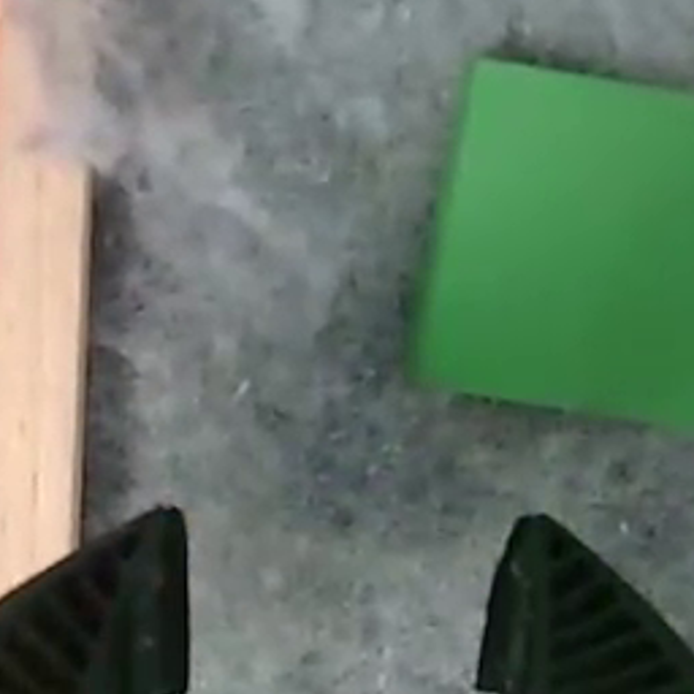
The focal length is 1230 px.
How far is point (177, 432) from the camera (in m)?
0.15
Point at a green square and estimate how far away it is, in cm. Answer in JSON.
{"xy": [608, 242], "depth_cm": 13.9}
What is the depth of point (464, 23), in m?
0.14
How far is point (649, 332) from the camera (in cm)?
14.0
